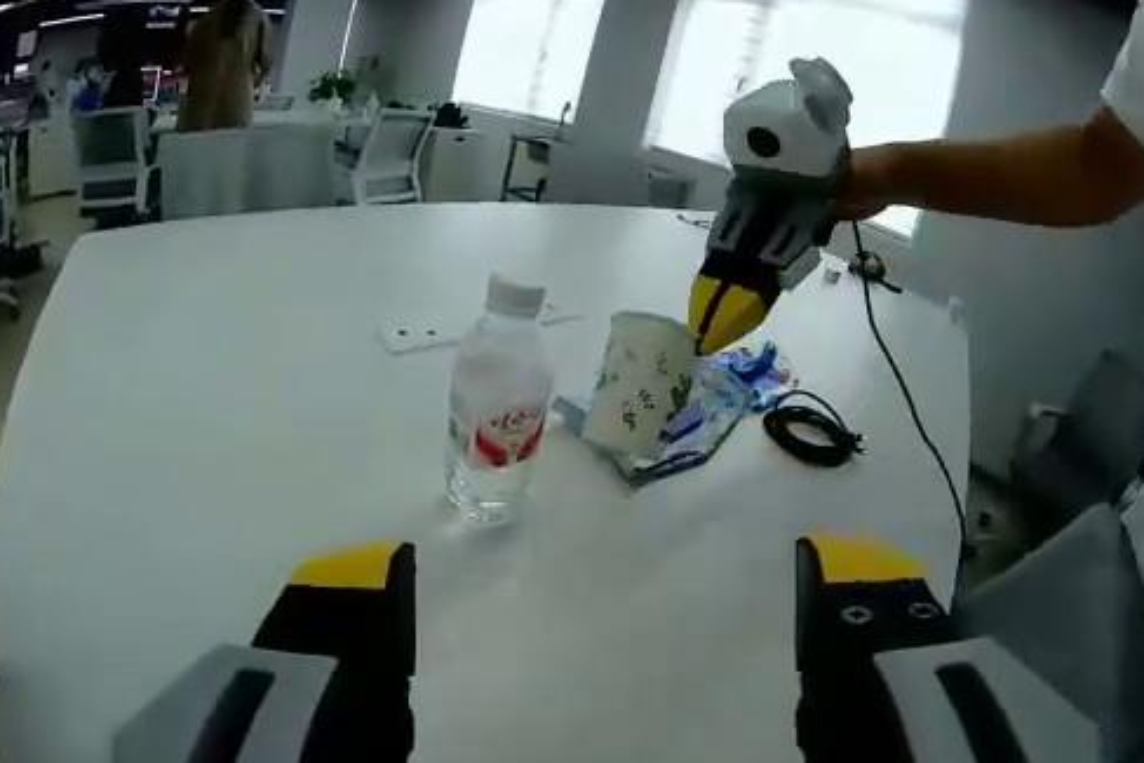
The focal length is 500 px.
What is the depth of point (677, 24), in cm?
272.8
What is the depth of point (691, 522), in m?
0.370
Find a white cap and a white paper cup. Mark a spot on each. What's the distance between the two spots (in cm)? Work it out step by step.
White cap: at (510, 299), depth: about 26.1 cm
White paper cup: at (647, 374), depth: about 28.6 cm
Difference across the image: about 8.6 cm
Depth difference = 28.6 - 26.1 = 2.5 cm
Total distance = sqrt(difference across the image^2 + depth difference^2) = sqrt(8.6^2 + 2.5^2) = 9.0 cm
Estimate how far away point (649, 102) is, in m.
2.958
